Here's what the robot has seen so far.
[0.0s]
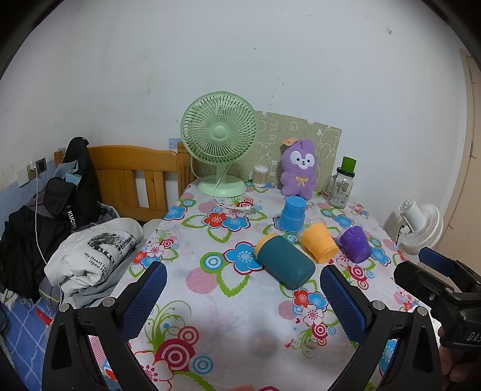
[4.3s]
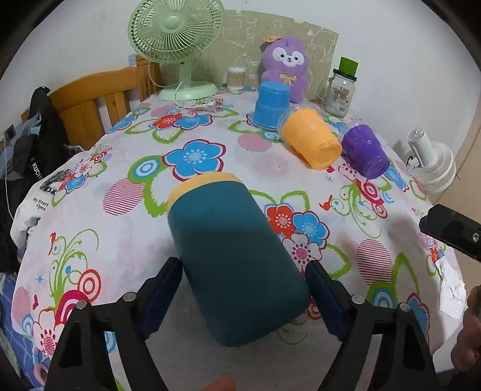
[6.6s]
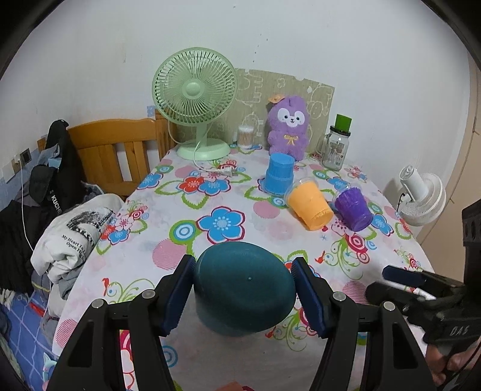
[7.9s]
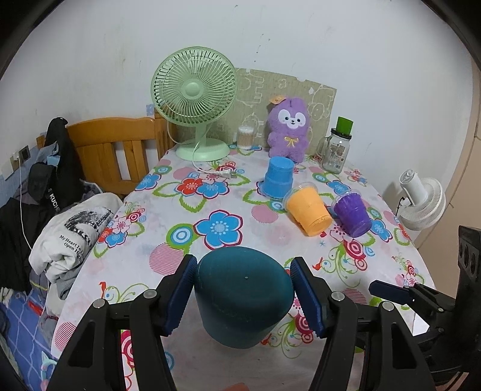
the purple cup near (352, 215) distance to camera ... 12.3 in.
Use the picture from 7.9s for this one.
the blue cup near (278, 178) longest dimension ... 3.7 in.
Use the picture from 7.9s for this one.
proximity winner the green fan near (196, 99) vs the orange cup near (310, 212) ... The orange cup.
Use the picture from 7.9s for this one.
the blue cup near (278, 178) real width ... 2.4 in.
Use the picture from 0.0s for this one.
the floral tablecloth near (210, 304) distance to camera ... 10.4 in.
